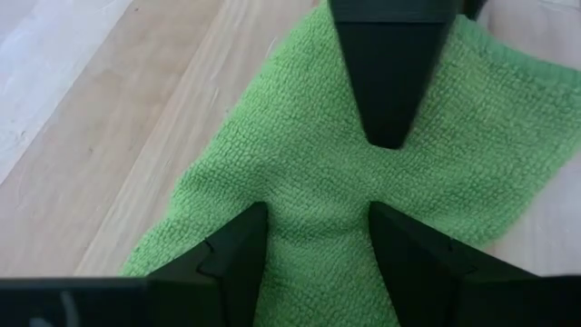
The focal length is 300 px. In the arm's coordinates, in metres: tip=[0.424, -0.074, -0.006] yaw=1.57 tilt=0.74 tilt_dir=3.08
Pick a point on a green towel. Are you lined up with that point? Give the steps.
Green towel: at (313, 245)
Going straight down, the gripper lands at: (319, 217)
Error right in the picture ~ -0.003 m
Error up in the picture ~ -0.010 m
Picture right, in the arm's axes = (cos(yaw), sin(yaw)) = (cos(1.57), sin(1.57)) = (0.001, 1.000)
Picture up, in the arm's axes = (-sin(yaw), cos(yaw)) = (-1.000, 0.001)
Move = error right * picture right + error up * picture up = -0.003 * (0.001, 1.000) + (-0.010) * (-1.000, 0.001) = (0.010, -0.003) m
Goal = tip + move = (0.424, -0.074) + (0.010, -0.003) = (0.434, -0.077) m
Distance to move = sqrt(0.010**2 + (-0.003)**2) = 0.010 m
Lined up (within 0.02 m)? 0.010 < 0.02, so yes
